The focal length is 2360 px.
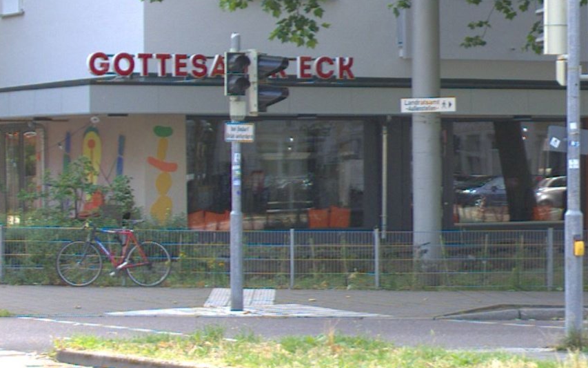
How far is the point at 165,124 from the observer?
144 ft

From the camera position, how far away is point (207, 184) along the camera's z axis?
146 feet

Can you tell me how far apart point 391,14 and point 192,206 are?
5669 millimetres

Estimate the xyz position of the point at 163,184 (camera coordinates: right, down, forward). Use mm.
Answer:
(-2431, 2, 44078)

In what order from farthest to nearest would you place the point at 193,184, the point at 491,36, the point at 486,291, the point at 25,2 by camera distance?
the point at 25,2 > the point at 193,184 > the point at 491,36 > the point at 486,291

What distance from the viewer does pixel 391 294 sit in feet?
106

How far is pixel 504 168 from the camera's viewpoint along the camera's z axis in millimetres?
52405

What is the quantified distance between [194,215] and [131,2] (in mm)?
4368

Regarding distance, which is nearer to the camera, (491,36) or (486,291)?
(486,291)

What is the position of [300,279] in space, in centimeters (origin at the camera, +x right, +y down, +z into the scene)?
(10, 138, 3446)

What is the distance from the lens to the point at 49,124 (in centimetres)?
4982

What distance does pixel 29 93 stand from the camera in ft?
147

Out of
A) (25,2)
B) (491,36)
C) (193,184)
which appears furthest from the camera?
(25,2)

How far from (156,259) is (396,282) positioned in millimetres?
3636

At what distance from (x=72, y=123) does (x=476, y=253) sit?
36.8ft

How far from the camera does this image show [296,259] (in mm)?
38657

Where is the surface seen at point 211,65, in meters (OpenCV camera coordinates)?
(-1.55, -2.21, 44.42)

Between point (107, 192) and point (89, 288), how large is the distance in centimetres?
1313

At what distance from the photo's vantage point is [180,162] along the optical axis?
44110 mm

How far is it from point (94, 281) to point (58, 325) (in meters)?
7.98

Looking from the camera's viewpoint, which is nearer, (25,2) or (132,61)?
(132,61)

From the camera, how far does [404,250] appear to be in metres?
39.7

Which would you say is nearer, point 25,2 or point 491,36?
point 491,36
